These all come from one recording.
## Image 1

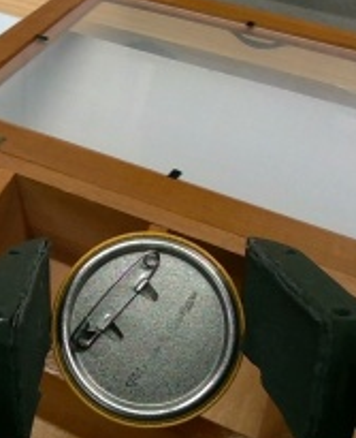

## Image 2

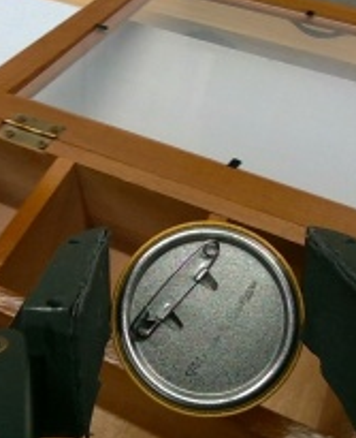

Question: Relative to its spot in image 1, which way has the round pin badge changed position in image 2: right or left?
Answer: Right.

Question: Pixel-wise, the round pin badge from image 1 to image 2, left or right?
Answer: Right.

